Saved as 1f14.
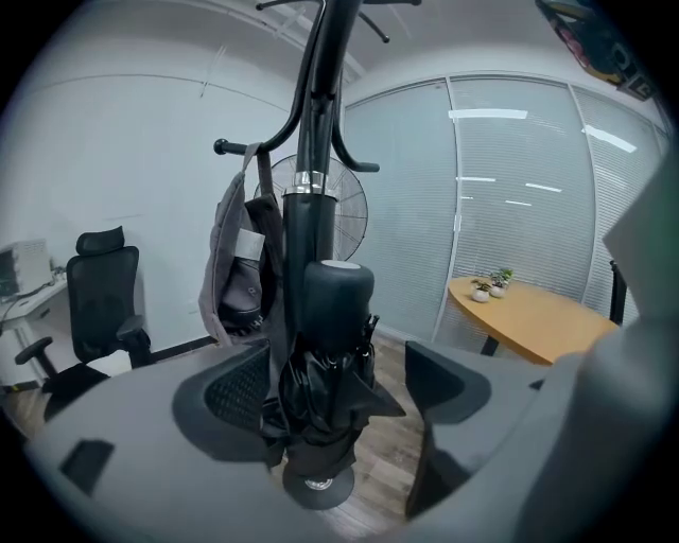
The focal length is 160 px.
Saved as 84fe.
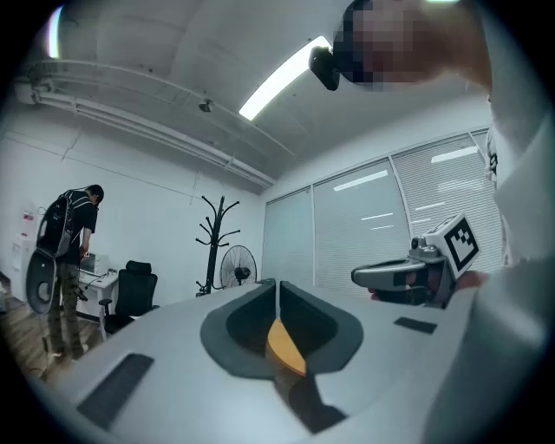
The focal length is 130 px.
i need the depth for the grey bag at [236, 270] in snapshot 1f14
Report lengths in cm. 15.2
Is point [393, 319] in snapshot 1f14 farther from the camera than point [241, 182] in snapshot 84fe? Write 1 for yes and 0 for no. 0
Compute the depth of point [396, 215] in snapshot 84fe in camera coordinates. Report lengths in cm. 105.3
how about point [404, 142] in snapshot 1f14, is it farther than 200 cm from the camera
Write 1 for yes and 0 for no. 0
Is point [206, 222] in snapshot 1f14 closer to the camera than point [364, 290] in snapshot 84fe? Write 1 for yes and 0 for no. 1
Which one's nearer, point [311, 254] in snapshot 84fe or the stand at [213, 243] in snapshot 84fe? stand at [213, 243] in snapshot 84fe
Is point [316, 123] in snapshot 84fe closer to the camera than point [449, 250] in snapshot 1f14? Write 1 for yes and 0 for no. 0
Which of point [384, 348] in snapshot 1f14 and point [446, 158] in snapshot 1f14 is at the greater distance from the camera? point [384, 348] in snapshot 1f14
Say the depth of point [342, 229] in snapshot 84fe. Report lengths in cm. 144.4
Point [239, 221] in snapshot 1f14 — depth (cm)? 14.3
